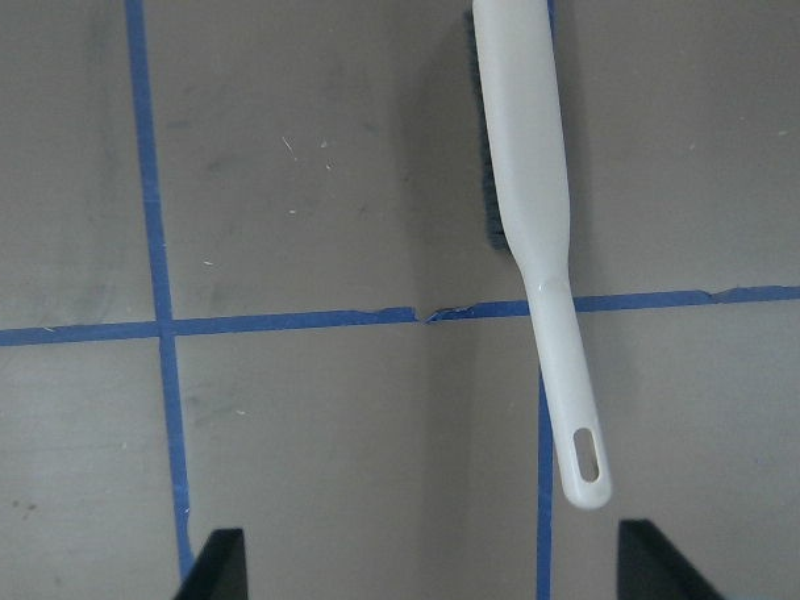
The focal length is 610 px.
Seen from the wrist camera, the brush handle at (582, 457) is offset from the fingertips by 3.5 inches to the right.
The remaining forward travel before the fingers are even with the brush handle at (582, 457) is 6.0 inches.
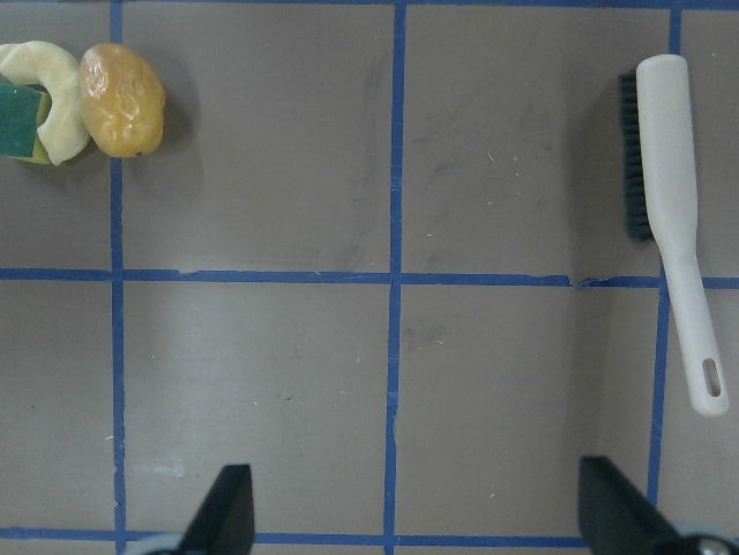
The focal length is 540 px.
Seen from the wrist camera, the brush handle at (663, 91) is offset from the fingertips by 8.1 inches to the right.
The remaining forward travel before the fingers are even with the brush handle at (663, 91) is 10.5 inches.
